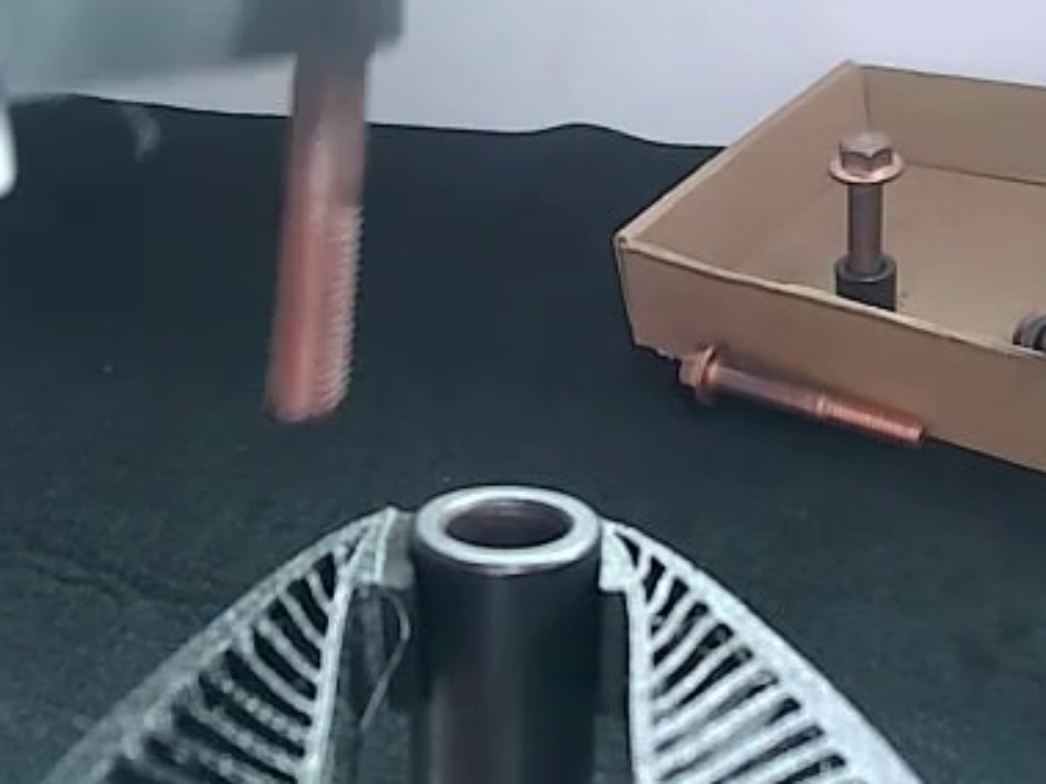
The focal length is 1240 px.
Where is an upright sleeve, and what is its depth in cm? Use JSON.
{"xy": [506, 724], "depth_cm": 12.6}
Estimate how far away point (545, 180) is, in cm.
56.2
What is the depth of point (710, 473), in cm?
37.7
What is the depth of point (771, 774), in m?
0.094
